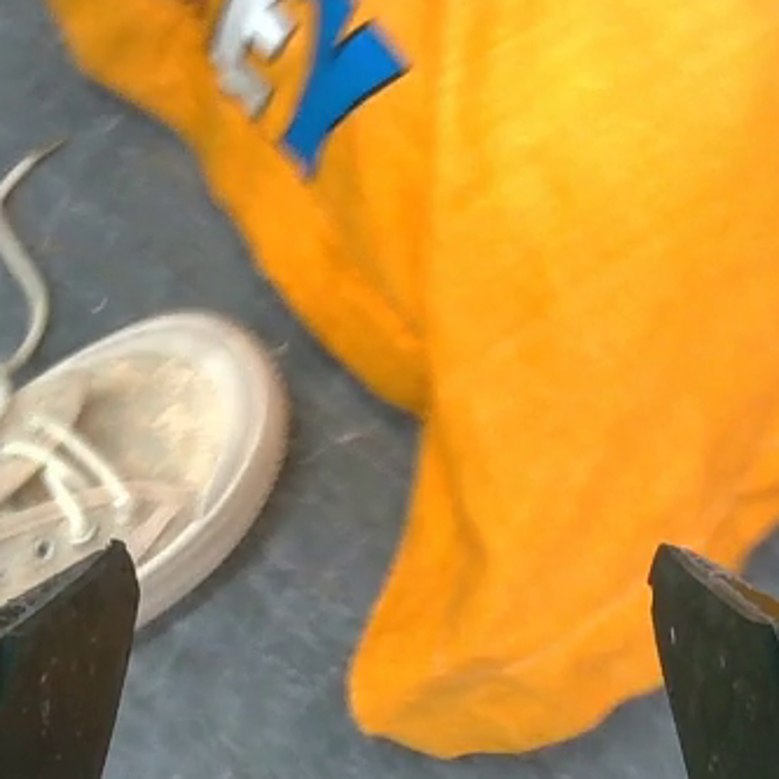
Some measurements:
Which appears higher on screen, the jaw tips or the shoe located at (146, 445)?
the shoe located at (146, 445)

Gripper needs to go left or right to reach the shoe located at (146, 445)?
left

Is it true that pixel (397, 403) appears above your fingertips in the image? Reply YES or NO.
YES

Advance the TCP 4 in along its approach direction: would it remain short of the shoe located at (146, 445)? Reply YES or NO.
YES

